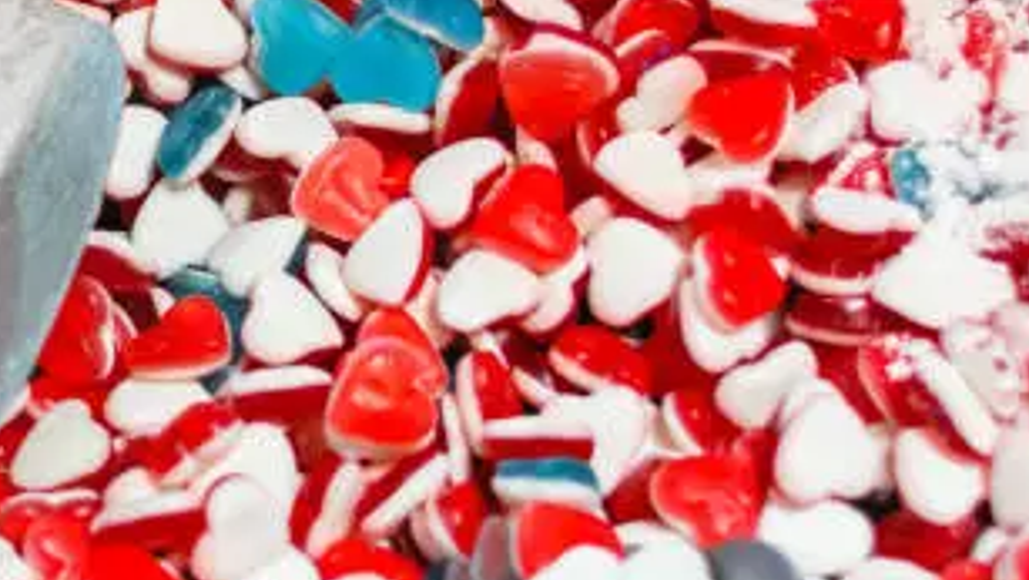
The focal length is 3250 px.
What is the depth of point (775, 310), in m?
0.55
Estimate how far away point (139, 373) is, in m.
0.55
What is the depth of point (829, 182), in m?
0.55
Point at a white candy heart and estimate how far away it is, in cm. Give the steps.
Position in the image: (940, 279)
Endpoints: (879, 276), (1010, 286)
Apparent span = √((1010 − 879)² + (286 − 276)²) = 131 px
Physical span ≈ 2.1 cm
Distance = focal length × physical span / apparent span = 3250 × 2.1 / 131 = 52.1 cm
